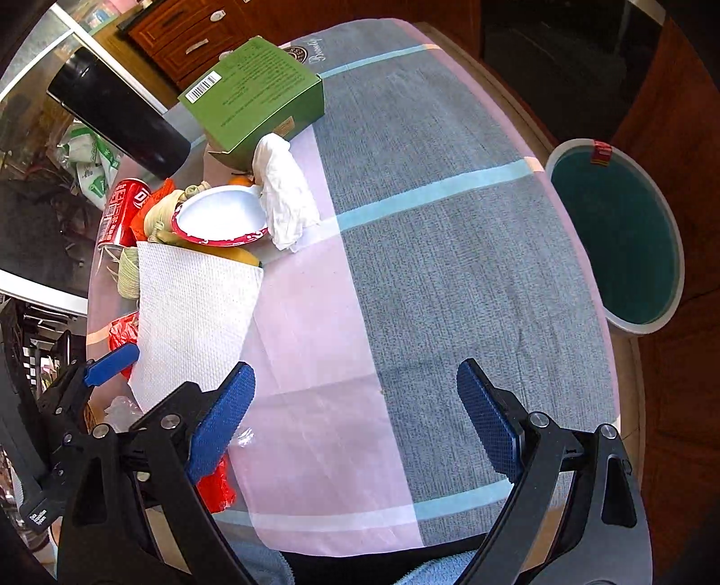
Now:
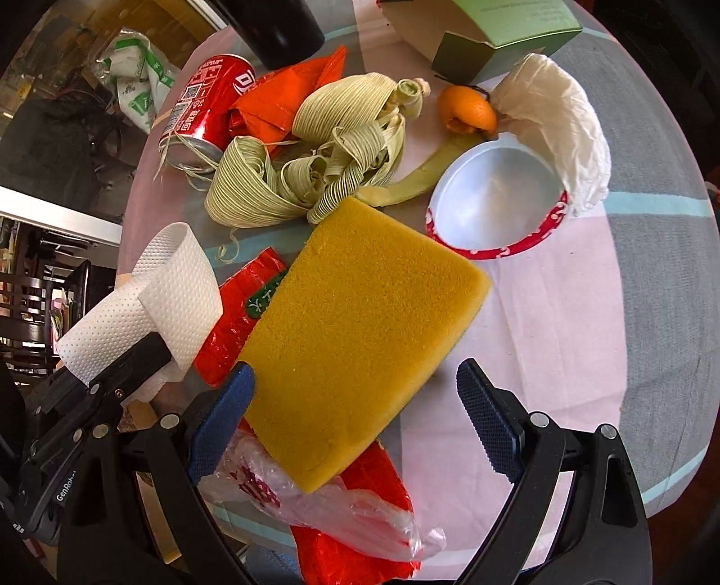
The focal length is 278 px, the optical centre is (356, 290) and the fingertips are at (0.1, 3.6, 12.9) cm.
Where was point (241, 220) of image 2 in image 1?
[133, 291]
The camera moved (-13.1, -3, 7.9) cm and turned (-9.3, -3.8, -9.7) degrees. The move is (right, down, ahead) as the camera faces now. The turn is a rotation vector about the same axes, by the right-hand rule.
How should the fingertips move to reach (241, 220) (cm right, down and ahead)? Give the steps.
Match in image 1: (133, 291)
Lens distortion: too large to triangulate
Estimated depth ~ 12.3 cm
Right of the camera ~ -5.5 cm
Down from the camera ~ -3.4 cm
From the fingertips = (right, down, depth) - fingertips = (-5.5, -3.4, 12.3) - (0.1, 3.6, 12.9) = (-5.6, -7.0, -0.6) cm
Would the fingertips close on that exact spot? no
